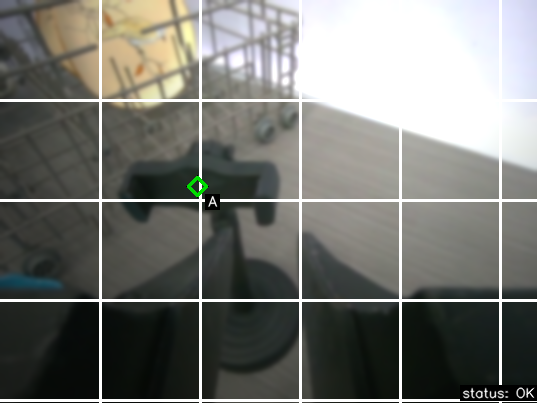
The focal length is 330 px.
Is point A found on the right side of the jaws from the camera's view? No
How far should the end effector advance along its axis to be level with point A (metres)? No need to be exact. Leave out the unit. 0.03
